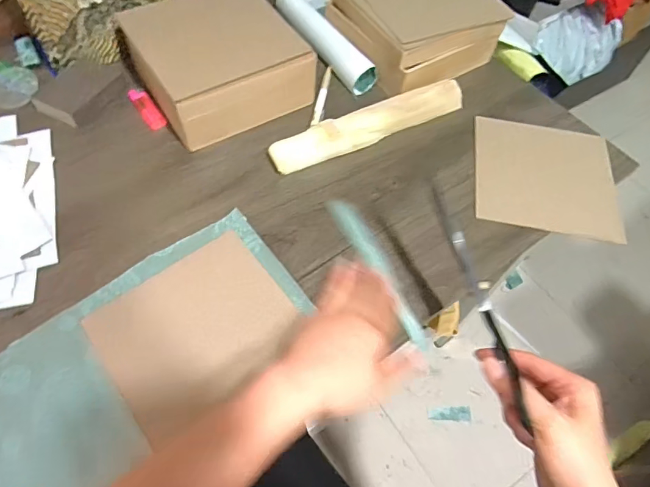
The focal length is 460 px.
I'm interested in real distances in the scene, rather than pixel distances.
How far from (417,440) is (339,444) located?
18.7 centimetres

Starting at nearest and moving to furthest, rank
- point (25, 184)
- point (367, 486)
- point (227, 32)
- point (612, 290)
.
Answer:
point (25, 184) < point (227, 32) < point (367, 486) < point (612, 290)

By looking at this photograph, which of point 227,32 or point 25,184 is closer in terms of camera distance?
point 25,184

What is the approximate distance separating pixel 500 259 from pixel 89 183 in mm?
503

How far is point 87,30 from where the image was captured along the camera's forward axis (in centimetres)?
60.6

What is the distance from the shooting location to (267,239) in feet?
1.69

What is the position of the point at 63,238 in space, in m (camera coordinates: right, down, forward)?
(-0.293, -0.006, 0.505)

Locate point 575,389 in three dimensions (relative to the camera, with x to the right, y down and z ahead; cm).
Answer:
(19.4, 11.3, 35.7)

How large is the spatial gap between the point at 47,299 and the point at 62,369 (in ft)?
0.27

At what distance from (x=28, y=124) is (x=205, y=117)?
239 millimetres

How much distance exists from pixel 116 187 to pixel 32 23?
0.24 m

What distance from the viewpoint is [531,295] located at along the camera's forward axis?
4.065ft

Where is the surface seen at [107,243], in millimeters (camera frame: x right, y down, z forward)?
(-246, 0, 510)

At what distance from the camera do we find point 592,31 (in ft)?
4.15

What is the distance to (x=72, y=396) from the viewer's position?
16.36 inches

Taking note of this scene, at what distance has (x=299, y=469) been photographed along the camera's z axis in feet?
1.89

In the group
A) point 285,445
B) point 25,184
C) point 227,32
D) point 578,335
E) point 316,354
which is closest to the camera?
point 285,445

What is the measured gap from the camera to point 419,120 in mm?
627

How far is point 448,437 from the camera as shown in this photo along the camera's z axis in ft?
3.53

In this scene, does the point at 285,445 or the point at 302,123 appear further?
the point at 302,123

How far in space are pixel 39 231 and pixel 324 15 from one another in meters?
0.51

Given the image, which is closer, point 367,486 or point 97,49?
point 97,49

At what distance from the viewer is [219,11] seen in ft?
1.96
